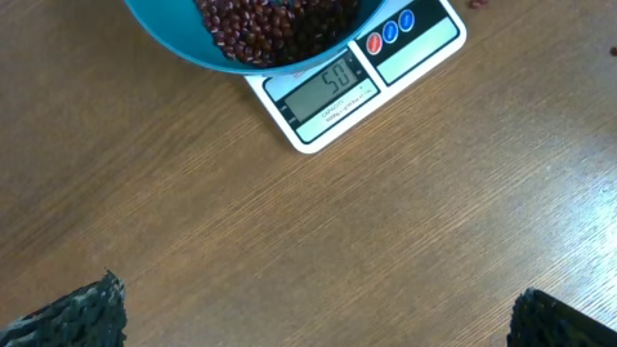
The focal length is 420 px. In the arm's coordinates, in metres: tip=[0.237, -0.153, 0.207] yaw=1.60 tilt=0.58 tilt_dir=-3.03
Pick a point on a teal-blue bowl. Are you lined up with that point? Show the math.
Teal-blue bowl: at (157, 5)
Going straight down, the gripper lands at: (338, 241)
Gap right in the picture ≈ -0.120 m
Gap up in the picture ≈ 0.156 m
Picture right, in the arm's axes = (cos(yaw), sin(yaw)) = (cos(1.60), sin(1.60)) = (-0.029, 1.000)
Picture up, in the arm's axes = (-sin(yaw), cos(yaw)) = (-1.000, -0.029)
Move = gap right × picture right + gap up × picture up = -0.120 × (-0.029, 1.000) + 0.156 × (-1.000, -0.029) = (-0.153, -0.125) m
Target = tip + move = (0.237, -0.153) + (-0.153, -0.125) = (0.084, -0.278) m
Length of the move = √((-0.153)² + (-0.125)²) = 0.198 m
Lined up (within 0.02 m)? 0.198 ≥ 0.02, so no
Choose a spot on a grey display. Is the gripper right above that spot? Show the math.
Grey display: at (325, 90)
Going straight down, the gripper lands at: (338, 241)
Gap right in the picture ≈ -0.011 m
Gap up in the picture ≈ 0.108 m
Picture right, in the arm's axes = (cos(yaw), sin(yaw)) = (cos(1.60), sin(1.60)) = (-0.029, 1.000)
Picture up, in the arm's axes = (-sin(yaw), cos(yaw)) = (-1.000, -0.029)
Move = gap right × picture right + gap up × picture up = -0.011 × (-0.029, 1.000) + 0.108 × (-1.000, -0.029) = (-0.108, -0.014) m
Target = tip + move = (0.237, -0.153) + (-0.108, -0.014) = (0.129, -0.167) m
Length of the move = √((-0.108)² + (-0.014)²) = 0.109 m
Lined up (within 0.02 m)? 0.109 ≥ 0.02, so no
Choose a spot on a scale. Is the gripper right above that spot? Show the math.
Scale: at (429, 38)
Going straight down, the gripper lands at: (338, 241)
Gap right in the picture ≈ 0.065 m
Gap up in the picture ≈ 0.148 m
Picture right, in the arm's axes = (cos(yaw), sin(yaw)) = (cos(1.60), sin(1.60)) = (-0.029, 1.000)
Picture up, in the arm's axes = (-sin(yaw), cos(yaw)) = (-1.000, -0.029)
Move = gap right × picture right + gap up × picture up = 0.065 × (-0.029, 1.000) + 0.148 × (-1.000, -0.029) = (-0.150, 0.061) m
Target = tip + move = (0.237, -0.153) + (-0.150, 0.061) = (0.087, -0.092) m
Length of the move = √((-0.150)² + 0.061²) = 0.162 m
Lined up (within 0.02 m)? 0.162 ≥ 0.02, so no
